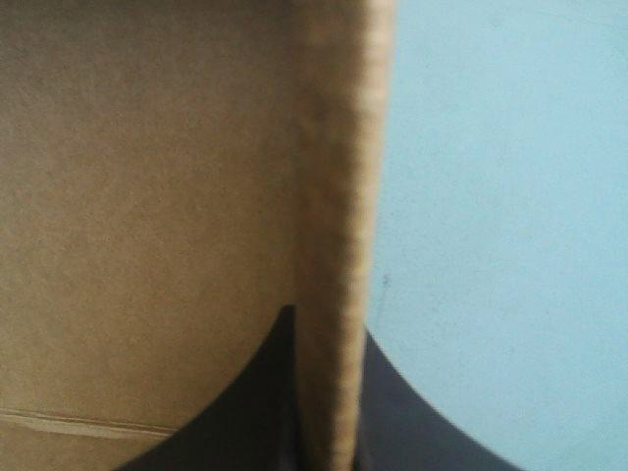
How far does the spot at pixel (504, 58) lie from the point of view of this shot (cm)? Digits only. 48.0
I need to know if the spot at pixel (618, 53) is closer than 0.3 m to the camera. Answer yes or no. no
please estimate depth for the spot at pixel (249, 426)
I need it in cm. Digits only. 7.0
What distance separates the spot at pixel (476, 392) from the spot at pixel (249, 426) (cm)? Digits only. 35.9
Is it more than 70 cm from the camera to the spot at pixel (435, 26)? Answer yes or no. no
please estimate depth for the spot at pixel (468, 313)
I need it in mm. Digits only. 402
